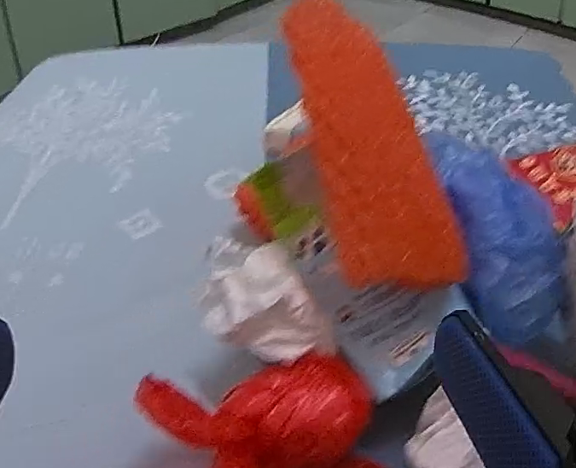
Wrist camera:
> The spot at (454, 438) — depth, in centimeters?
16.6 cm or so.
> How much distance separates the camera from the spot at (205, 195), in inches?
It's roughly 13.3 in from the lens.
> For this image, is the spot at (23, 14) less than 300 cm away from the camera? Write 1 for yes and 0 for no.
1
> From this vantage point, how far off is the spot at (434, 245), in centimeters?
Roughly 19.4 cm.
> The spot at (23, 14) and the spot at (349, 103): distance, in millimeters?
Best guess: 1630 mm.
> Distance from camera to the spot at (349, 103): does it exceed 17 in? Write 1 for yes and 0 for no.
0
